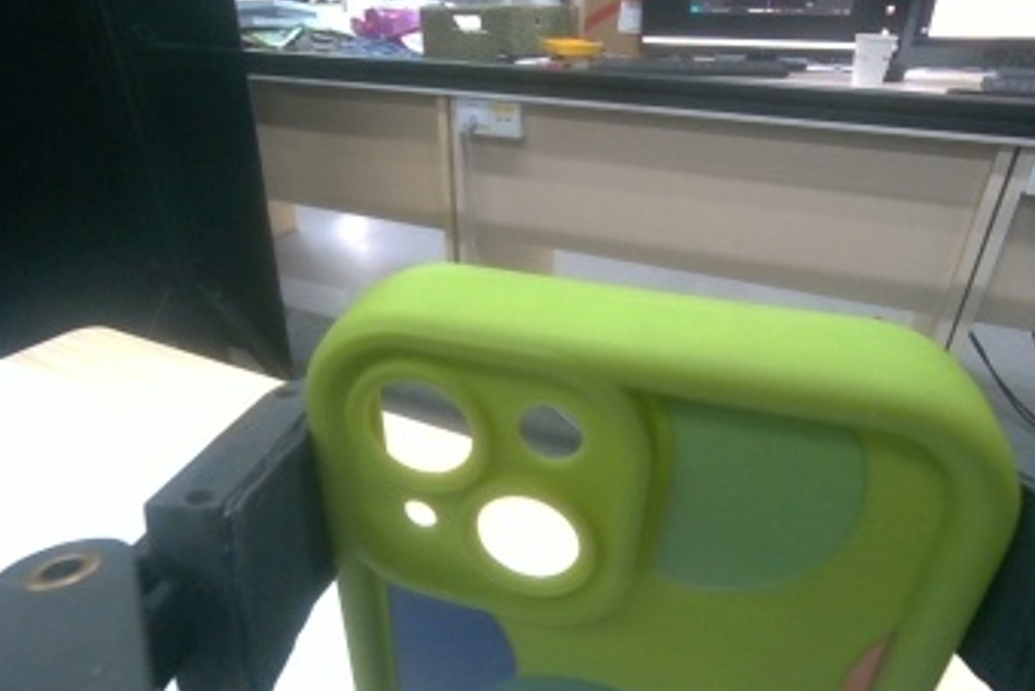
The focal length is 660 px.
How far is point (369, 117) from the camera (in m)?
1.73
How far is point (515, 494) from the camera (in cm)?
7.8
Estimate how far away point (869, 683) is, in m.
0.08
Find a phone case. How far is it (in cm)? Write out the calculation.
Location: (692, 543)
Opposite edges: (327, 496), (1015, 496)
Span in pixels = 1015 - 327 = 688 px
Real span: about 7.7 cm
Depth = focal length * real span / span in pixels = 660 * 7.7 / 688 = 7.4 cm
